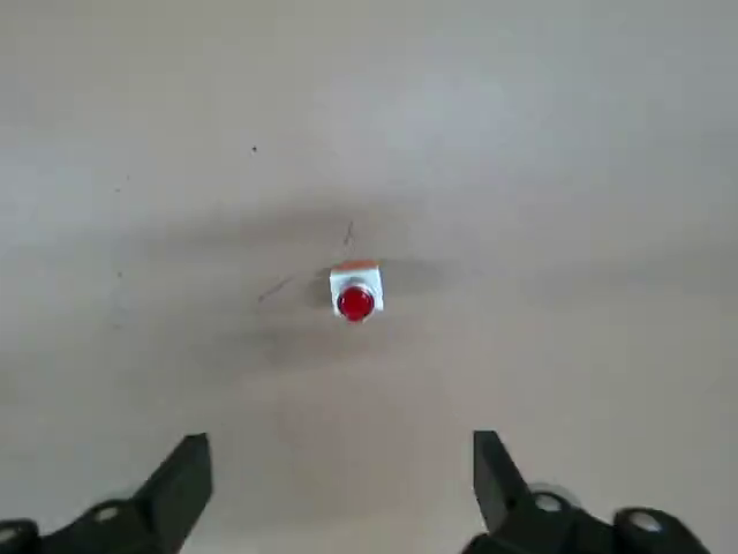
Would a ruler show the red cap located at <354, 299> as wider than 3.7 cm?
No
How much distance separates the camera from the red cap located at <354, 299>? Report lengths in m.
0.301 m
